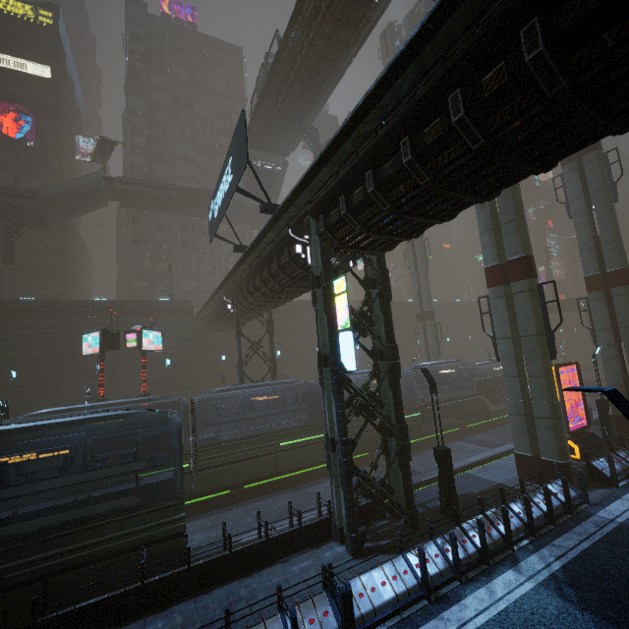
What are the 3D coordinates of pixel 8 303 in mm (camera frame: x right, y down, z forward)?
(-27621, -1020, 28375)

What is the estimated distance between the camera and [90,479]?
31.5ft

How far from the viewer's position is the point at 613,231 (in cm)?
1977

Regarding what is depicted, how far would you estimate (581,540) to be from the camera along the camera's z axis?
1002cm

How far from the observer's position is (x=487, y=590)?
834 centimetres

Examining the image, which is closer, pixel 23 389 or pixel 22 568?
pixel 22 568

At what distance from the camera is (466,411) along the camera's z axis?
1045 inches

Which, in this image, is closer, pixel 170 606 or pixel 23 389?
pixel 170 606

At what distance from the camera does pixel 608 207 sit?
65.6 ft

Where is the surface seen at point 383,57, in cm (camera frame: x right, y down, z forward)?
(850, -3154, 3859)

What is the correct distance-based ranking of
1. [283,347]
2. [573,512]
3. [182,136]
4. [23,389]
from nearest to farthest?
[573,512] < [23,389] < [283,347] < [182,136]

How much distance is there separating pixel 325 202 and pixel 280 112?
23.1 metres

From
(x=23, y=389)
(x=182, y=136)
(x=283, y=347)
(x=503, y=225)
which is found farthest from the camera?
(x=182, y=136)

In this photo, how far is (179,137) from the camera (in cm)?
4709

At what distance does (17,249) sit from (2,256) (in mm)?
9412

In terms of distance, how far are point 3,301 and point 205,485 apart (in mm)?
27065

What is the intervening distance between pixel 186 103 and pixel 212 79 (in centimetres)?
896

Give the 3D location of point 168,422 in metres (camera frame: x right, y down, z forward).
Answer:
(-14.92, 11.00, 32.16)

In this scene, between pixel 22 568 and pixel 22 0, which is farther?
pixel 22 0

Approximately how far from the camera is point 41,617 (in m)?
7.78

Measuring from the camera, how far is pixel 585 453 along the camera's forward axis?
14023mm

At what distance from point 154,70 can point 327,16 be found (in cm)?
4202

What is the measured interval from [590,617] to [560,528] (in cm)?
401
